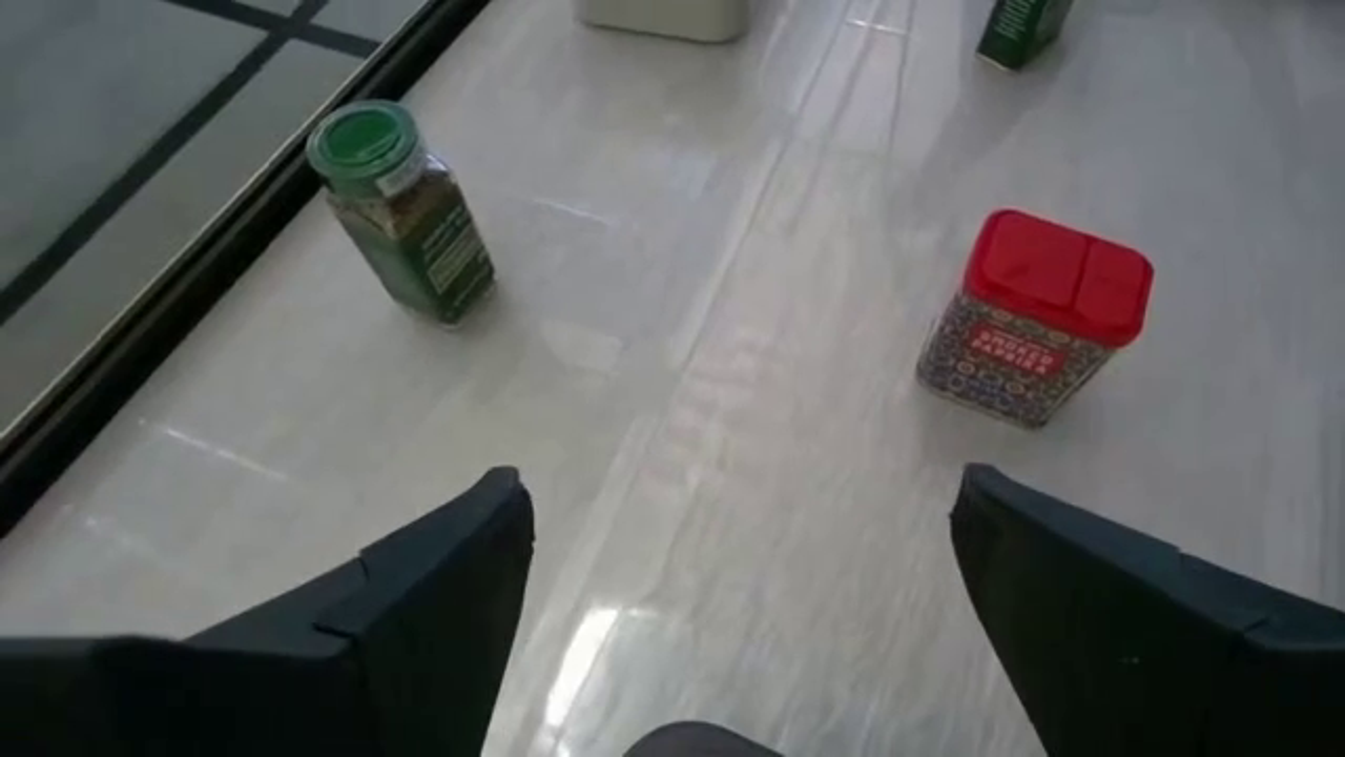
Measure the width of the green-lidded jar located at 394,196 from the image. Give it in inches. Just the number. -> 2.2
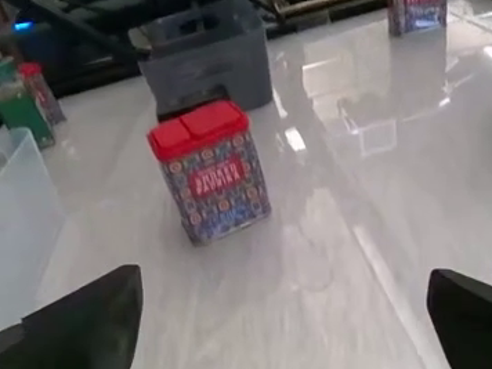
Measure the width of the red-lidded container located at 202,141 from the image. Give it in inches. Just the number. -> 2.6
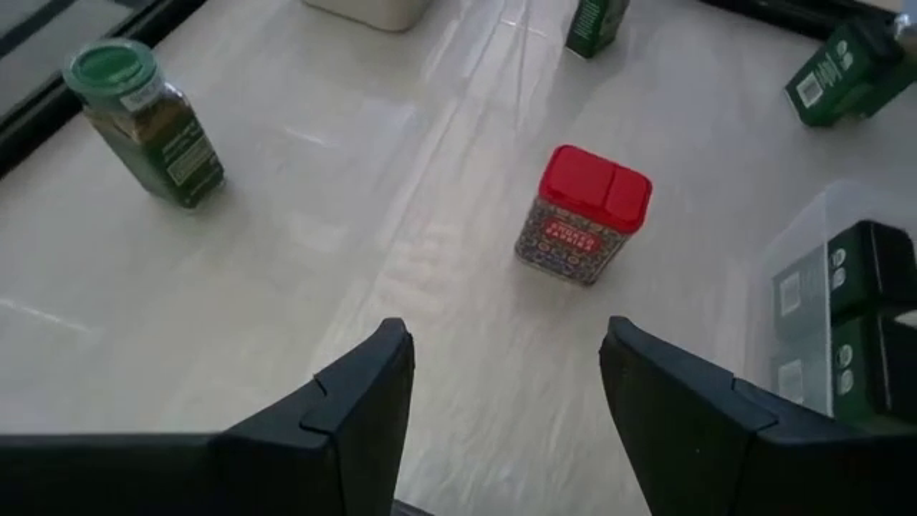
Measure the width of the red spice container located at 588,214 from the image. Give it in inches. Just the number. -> 2.4
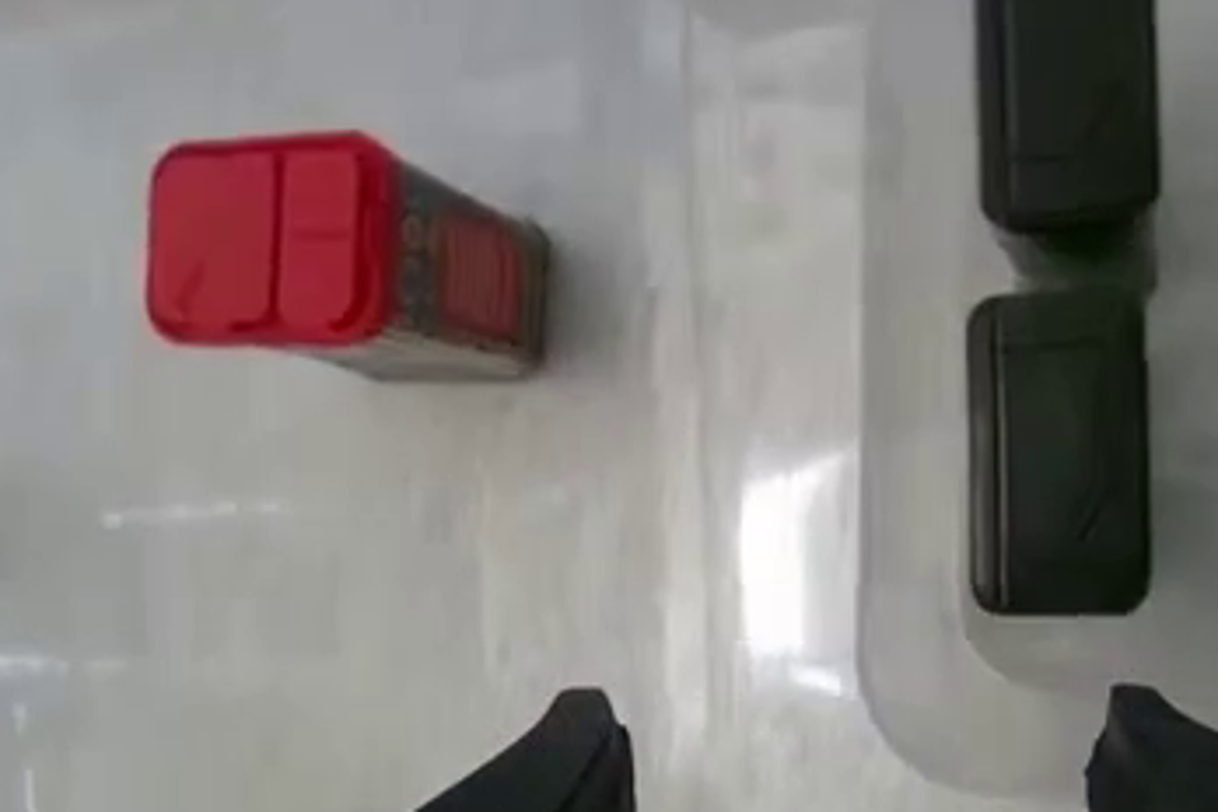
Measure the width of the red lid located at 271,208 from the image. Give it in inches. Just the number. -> 2.0
